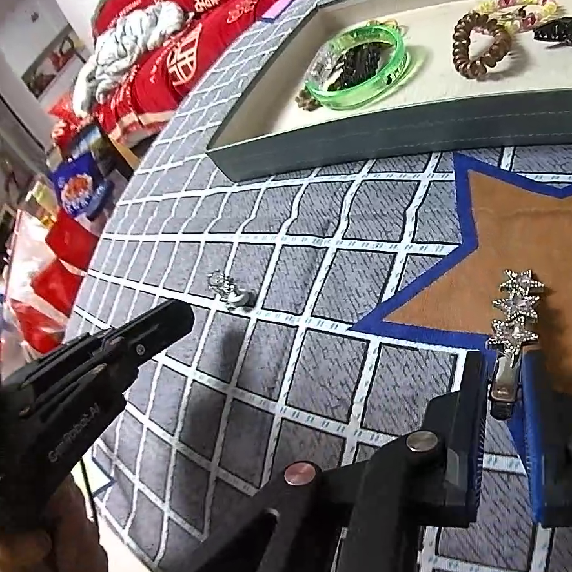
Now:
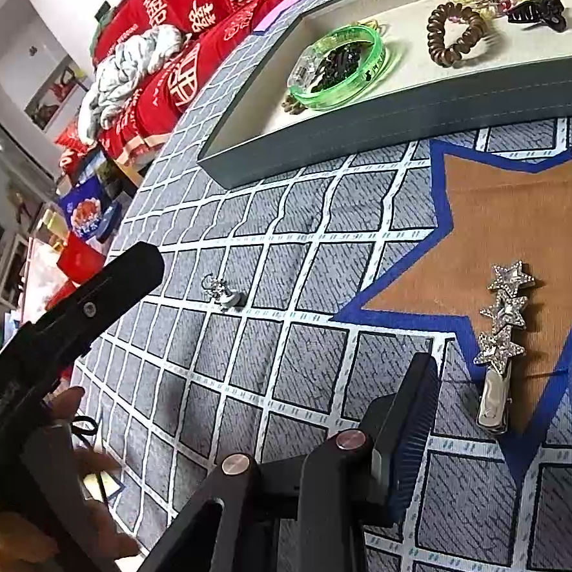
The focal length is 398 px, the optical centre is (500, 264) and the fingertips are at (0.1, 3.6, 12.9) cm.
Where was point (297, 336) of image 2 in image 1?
[313, 342]
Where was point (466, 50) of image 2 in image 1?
[491, 63]
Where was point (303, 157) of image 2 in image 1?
[319, 157]
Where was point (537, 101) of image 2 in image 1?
[564, 126]
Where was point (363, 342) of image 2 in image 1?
[384, 354]
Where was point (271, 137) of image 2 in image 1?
[288, 135]
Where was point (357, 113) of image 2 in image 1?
[380, 120]
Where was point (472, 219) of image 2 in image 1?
[498, 239]
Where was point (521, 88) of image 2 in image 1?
[552, 112]
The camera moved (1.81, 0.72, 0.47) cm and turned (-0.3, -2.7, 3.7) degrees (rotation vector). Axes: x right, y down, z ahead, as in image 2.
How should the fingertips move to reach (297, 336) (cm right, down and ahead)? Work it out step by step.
Match in image 1: (313, 342)
Lens distortion: too large to triangulate
Depth ≈ 16.2 cm
Right of the camera ≈ -9.2 cm
Down from the camera ≈ 3.2 cm
From the fingertips = (right, down, depth) - fingertips = (-9.2, 3.2, 16.2) - (0.1, 3.6, 12.9) = (-9.3, -0.4, 3.3) cm
Between the fingers? no
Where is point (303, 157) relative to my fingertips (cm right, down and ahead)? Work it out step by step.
Match in image 1: (319, 157)
Lens distortion: too large to triangulate
Depth ≈ 21.1 cm
Right of the camera ≈ -11.8 cm
Down from the camera ≈ -6.4 cm
From the fingertips = (right, down, depth) - fingertips = (-11.8, -6.4, 21.1) - (0.1, 3.6, 12.9) = (-11.9, -10.0, 8.2) cm
Between the fingers? no
